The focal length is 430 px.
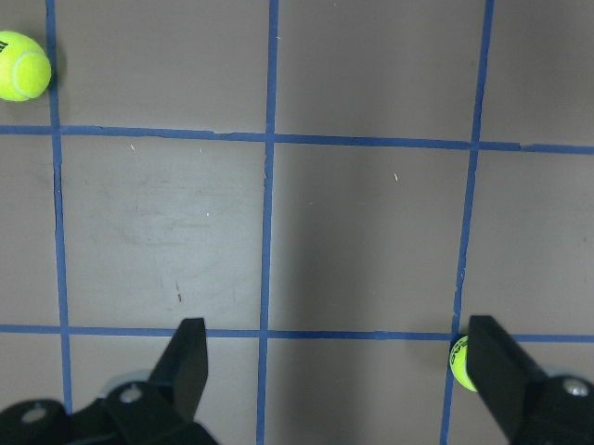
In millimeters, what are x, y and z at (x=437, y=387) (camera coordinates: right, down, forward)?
(169, 212, 552)

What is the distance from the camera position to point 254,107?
483 mm

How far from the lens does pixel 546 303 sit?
1.771ft

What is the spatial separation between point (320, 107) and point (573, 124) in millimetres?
295

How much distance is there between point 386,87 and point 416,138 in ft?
0.219

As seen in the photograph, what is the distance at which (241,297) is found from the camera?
0.519 metres

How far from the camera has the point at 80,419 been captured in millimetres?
99

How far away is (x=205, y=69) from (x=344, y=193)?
0.678 feet

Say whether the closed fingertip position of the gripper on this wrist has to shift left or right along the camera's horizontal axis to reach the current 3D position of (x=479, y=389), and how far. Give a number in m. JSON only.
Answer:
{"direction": "right", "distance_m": 0.043}

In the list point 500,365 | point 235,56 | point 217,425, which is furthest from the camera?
point 217,425

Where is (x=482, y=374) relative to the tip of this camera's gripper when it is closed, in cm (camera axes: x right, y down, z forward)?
(4.3, 0.8, -2.7)

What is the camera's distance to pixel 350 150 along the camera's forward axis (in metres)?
0.496

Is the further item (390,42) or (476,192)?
(476,192)

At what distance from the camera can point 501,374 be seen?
0.388 ft

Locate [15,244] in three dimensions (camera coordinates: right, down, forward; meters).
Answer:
(-0.332, 0.027, 0.496)

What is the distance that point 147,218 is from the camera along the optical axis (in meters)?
0.498

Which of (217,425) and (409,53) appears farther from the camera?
(217,425)

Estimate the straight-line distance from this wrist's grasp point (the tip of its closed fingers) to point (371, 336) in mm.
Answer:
397

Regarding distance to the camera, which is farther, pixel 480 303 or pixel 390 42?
pixel 480 303

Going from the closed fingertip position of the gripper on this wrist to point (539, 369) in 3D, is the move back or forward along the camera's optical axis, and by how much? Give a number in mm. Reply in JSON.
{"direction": "back", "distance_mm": 49}

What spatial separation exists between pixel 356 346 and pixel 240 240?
0.637 feet

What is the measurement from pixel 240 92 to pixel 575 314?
1.612 ft

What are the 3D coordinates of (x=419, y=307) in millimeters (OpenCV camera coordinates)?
(141, 106, 532)

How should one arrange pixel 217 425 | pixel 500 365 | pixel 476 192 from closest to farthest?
pixel 500 365 → pixel 476 192 → pixel 217 425

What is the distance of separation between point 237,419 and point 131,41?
462mm

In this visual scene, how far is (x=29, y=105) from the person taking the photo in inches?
18.55

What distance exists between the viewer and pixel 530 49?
0.486 meters
